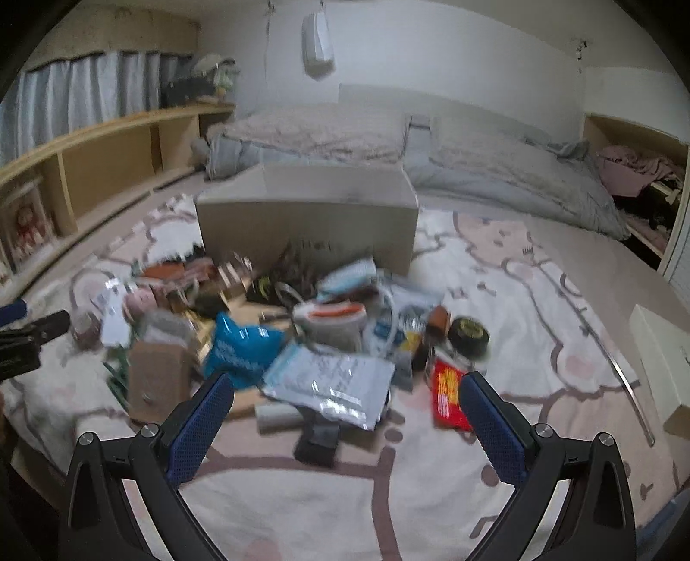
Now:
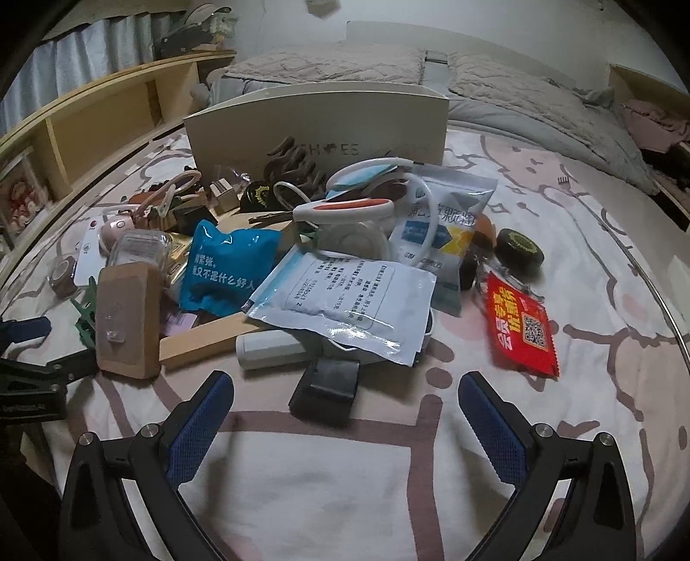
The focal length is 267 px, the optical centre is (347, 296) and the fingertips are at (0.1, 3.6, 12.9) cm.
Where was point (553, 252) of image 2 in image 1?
[503, 329]
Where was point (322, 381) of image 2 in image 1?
[314, 437]
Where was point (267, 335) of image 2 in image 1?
[277, 406]
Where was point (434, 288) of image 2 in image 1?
[393, 374]
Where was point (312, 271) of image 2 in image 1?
[307, 362]
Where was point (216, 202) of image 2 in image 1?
[224, 287]
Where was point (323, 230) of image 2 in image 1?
[314, 329]
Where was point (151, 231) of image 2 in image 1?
[178, 315]
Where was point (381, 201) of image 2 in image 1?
[357, 307]
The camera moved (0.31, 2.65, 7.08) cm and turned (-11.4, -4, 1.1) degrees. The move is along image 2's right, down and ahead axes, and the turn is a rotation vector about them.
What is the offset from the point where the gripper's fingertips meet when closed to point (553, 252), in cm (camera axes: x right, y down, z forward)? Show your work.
Match in image 1: (503, 329)
Lens distortion: too large to triangulate
Depth ~ 21.5 cm
Right of the camera ~ 21.7 cm
Down from the camera ~ -4.6 cm
Offset = (right, down, depth) - fingertips = (21.7, -4.6, 21.5) - (0.1, 3.6, 12.9) = (21.6, -8.2, 8.6) cm
Between the fingers? no
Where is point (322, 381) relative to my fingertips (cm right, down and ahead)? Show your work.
Match in image 1: (314, 437)
Lens distortion: too large to triangulate
Depth ~ 11.4 cm
Right of the camera ~ -1.1 cm
Down from the camera ~ 3.8 cm
Offset = (right, down, depth) - fingertips = (-1.1, 3.8, 11.4) - (0.1, 3.6, 12.9) = (-1.2, 0.2, -1.5) cm
Between the fingers? yes
